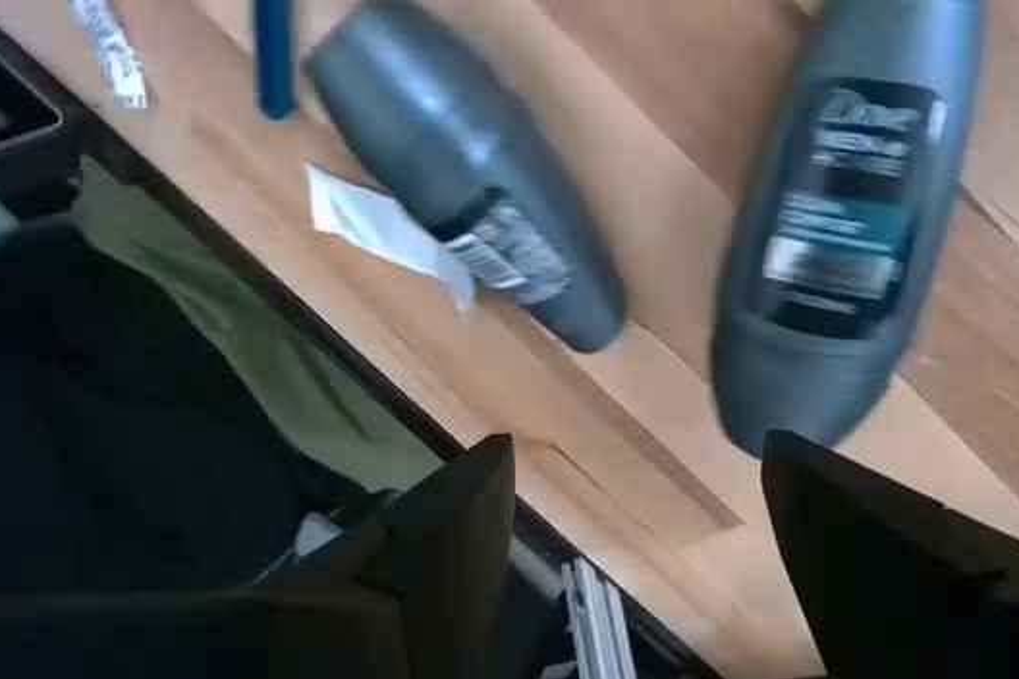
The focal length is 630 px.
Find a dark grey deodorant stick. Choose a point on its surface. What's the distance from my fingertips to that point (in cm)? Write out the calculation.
Where the fingertips would meet: at (650, 454), depth ≈ 10.9 cm
Dark grey deodorant stick: at (838, 213), depth ≈ 12.5 cm
Ahead = object depth - fingertip depth = 12.5 - 10.9 = 1.6 cm
Right of the fingertips ≈ 3.9 cm
Down from the fingertips ≈ -4.6 cm
Total distance = √(ahead² + right² + down²) = √(1.6² + 3.9² + (-4.6)²) = 6.2 cm
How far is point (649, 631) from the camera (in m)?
0.316
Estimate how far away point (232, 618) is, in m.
0.034
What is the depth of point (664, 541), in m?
0.279
